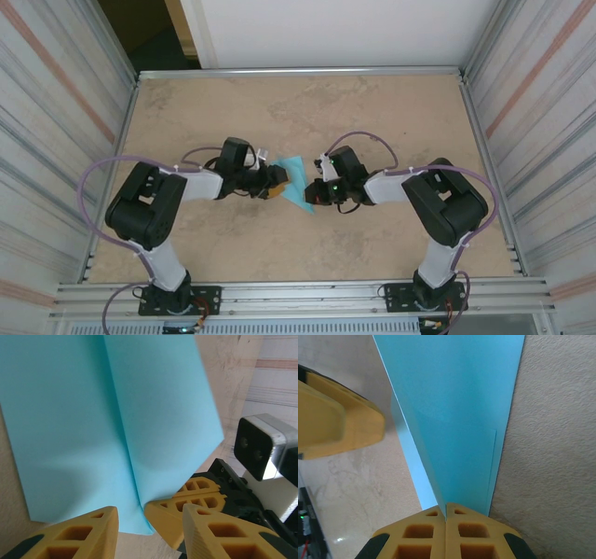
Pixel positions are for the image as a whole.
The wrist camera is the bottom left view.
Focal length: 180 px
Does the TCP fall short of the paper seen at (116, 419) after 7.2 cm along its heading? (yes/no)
No
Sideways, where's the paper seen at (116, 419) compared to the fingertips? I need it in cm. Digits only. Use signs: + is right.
-1.9
